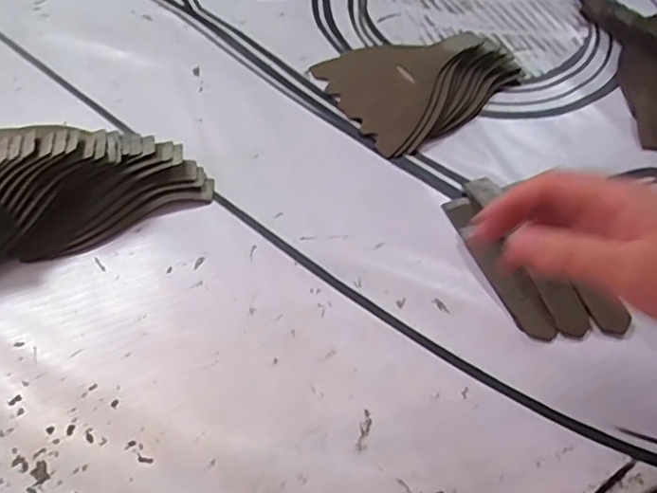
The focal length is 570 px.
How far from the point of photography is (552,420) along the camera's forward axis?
392 mm

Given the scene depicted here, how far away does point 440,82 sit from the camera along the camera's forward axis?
1.806ft

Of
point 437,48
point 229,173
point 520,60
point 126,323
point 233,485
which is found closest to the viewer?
point 233,485

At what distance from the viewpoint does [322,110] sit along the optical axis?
56.4 centimetres

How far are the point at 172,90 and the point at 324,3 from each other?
23.5 cm

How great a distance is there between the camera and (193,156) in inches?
19.88

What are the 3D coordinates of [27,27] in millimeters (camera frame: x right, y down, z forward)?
(-316, -229, 596)

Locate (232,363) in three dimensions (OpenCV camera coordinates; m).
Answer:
(-0.066, 0.081, 0.394)

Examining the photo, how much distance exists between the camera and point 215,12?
64.8cm

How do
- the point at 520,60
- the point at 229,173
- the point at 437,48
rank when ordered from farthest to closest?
the point at 520,60
the point at 437,48
the point at 229,173

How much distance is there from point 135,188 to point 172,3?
11.71 inches

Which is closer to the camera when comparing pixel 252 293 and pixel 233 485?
pixel 233 485

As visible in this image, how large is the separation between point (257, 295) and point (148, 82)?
0.885ft

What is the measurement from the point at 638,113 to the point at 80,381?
0.57 metres

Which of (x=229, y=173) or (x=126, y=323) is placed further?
(x=229, y=173)

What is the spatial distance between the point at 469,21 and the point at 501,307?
39.3cm

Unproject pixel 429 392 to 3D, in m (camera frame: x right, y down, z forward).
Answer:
(0.070, 0.101, 0.395)

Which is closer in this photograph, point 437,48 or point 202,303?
point 202,303

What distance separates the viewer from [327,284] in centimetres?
43.6

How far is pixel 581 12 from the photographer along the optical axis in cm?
69.6

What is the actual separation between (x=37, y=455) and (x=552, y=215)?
0.34 meters

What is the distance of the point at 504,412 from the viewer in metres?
0.39

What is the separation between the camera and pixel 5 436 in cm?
35.4
